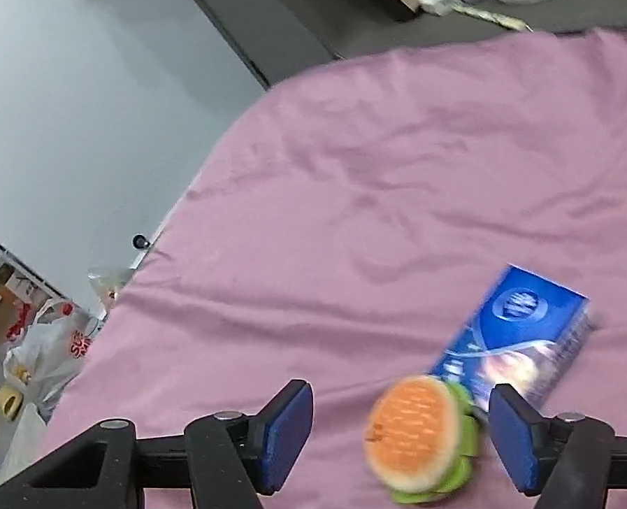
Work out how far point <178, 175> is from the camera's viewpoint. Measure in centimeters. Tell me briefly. Around 150 centimetres.
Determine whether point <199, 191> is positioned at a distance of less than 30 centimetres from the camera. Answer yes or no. no
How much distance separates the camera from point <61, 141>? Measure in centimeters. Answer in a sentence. It's about 126 centimetres away.
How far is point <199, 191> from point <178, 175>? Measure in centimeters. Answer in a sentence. I get 100 centimetres.
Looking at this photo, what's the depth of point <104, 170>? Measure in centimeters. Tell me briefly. 135 centimetres, roughly.
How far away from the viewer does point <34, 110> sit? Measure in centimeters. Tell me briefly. Roughly 119 centimetres from the viewpoint.
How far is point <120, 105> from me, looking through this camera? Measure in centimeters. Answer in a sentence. Its depth is about 135 centimetres.
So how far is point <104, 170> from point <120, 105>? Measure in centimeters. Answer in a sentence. The distance is about 18 centimetres.
